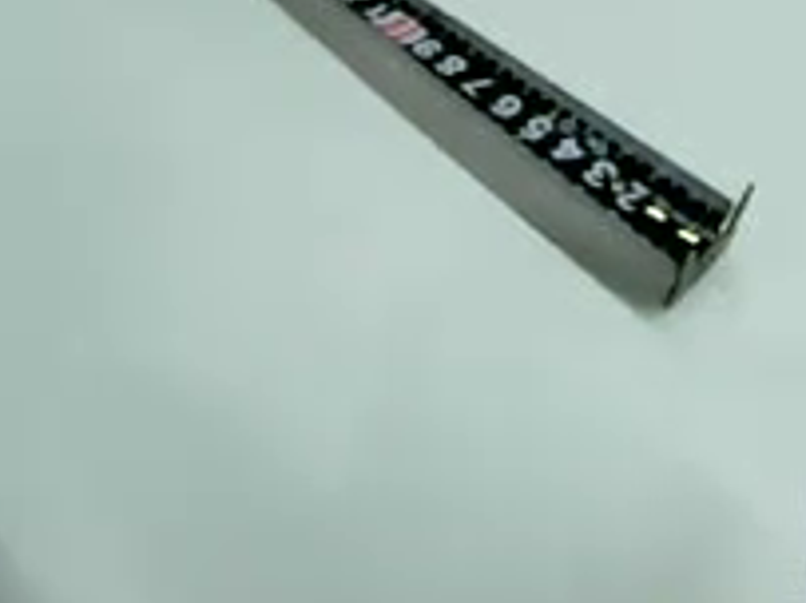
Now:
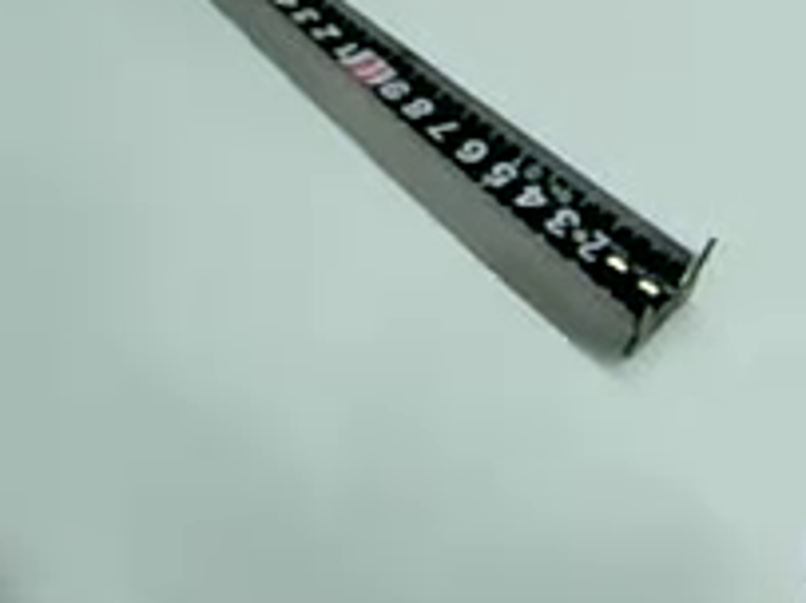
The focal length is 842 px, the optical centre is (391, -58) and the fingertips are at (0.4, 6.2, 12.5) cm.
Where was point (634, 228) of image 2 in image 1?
[672, 177]
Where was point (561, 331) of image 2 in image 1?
[601, 282]
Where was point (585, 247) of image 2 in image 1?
[624, 198]
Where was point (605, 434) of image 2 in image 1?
[630, 396]
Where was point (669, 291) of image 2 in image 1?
[709, 239]
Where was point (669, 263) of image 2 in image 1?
[707, 212]
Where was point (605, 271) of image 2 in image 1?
[645, 221]
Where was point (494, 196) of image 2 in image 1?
[531, 149]
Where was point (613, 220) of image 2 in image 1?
[650, 170]
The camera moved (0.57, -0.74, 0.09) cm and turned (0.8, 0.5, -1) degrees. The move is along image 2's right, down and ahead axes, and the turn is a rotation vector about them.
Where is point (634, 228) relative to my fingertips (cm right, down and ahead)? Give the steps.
Match in image 1: (672, 177)
Lens distortion: too large to triangulate
Depth: about 17.8 cm
Right of the camera: about 5.5 cm
Down from the camera: about 6.5 cm
From the fingertips = (right, down, depth) - fingertips = (5.5, 6.5, 17.8) - (0.4, 6.2, 12.5) = (5.1, 0.3, 5.3) cm
Would closing now pinch that exact spot? no
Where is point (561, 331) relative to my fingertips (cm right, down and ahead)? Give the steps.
Match in image 1: (601, 282)
Lens distortion: too large to triangulate
Depth: about 17.0 cm
Right of the camera: about 3.8 cm
Down from the camera: about 8.6 cm
From the fingertips = (right, down, depth) - fingertips = (3.8, 8.6, 17.0) - (0.4, 6.2, 12.5) = (3.4, 2.4, 4.5) cm
Would closing now pinch that exact spot? no
